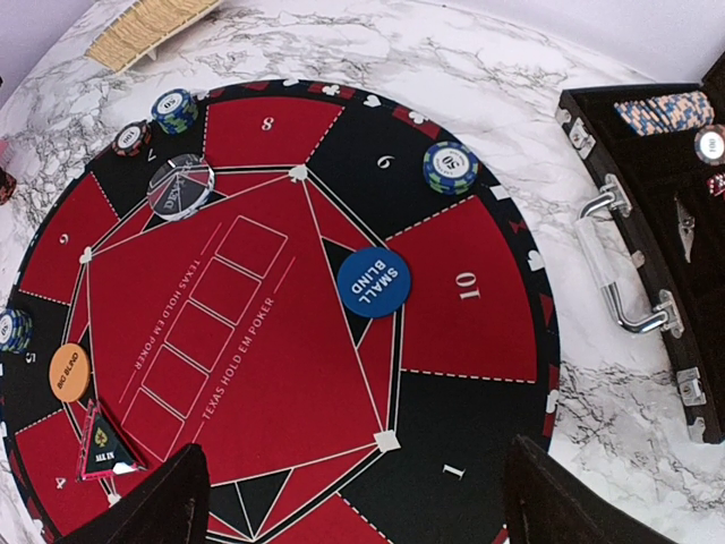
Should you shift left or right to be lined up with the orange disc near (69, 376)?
Pretty sure it's left.

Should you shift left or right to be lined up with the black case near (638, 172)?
Pretty sure it's right.

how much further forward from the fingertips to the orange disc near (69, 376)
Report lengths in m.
I'd say 0.126 metres.

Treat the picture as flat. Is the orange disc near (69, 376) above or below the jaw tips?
The orange disc near (69, 376) appears above the jaw tips in the picture.

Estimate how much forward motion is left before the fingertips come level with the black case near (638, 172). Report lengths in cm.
Still 19.5 centimetres.

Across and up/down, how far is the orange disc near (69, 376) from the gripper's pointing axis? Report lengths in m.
It's 0.228 metres to the left and 0.099 metres down in the gripper's frame.

